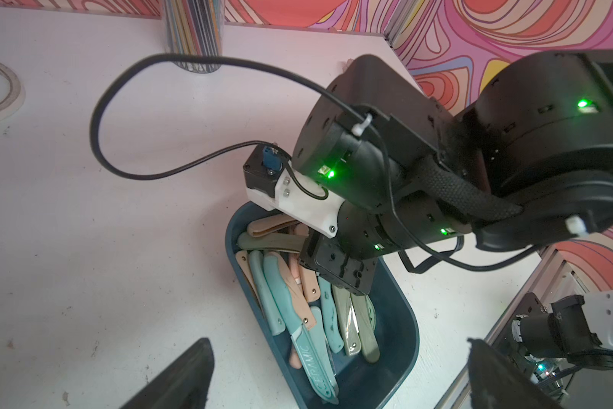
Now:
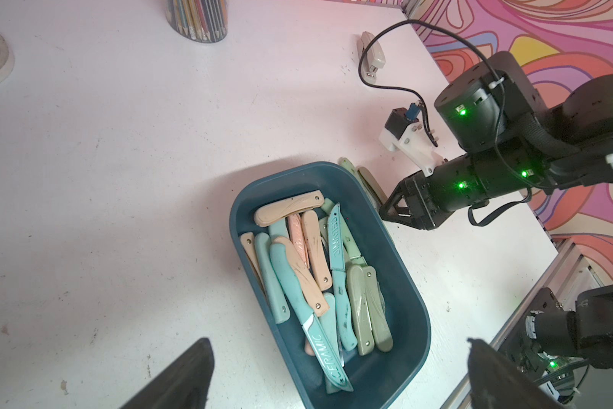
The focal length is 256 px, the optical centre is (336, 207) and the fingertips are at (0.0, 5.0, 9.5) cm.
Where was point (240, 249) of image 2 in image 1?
[235, 264]
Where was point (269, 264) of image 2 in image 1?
[262, 277]
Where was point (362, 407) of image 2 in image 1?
out of view
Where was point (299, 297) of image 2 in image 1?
[288, 308]
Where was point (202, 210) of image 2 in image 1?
[199, 226]
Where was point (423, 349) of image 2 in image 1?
[411, 355]
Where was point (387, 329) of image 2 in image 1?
[375, 339]
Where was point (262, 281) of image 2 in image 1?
[257, 294]
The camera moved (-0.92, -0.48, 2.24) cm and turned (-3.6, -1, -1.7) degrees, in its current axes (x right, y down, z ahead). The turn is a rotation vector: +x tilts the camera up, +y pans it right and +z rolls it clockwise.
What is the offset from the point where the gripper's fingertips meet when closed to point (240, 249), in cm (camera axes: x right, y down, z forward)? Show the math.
Same point in image 1: (235, 264)
Lens distortion: small
With the camera's turn undone = (235, 264) rotated by (3.6, 1, 1.7) degrees = (240, 244)
Shift in y = 244 - 249 = -5 px, too small to triangulate
Estimated depth ≈ 24.4 cm
Right of the camera ≈ -9.1 cm
Down from the camera ≈ 3.7 cm
Offset = (right, down, depth) - fingertips = (-9.1, 3.7, 24.4) - (0.0, 5.0, 9.5) = (-9.1, -1.3, 14.9) cm
Between the fingers? no
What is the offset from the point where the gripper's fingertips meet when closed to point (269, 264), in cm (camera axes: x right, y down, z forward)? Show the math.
Same point in image 1: (262, 277)
Lens distortion: small
With the camera's turn undone = (262, 277) rotated by (3.6, 1, 1.7) degrees = (266, 258)
Shift in y = 258 - 264 = -6 px, too small to triangulate
Estimated depth ≈ 28.2 cm
Right of the camera ≈ -7.4 cm
Down from the camera ≈ 5.8 cm
Offset = (right, down, depth) - fingertips = (-7.4, 5.8, 28.2) - (0.0, 5.0, 9.5) = (-7.4, 0.8, 18.7) cm
Between the fingers? no
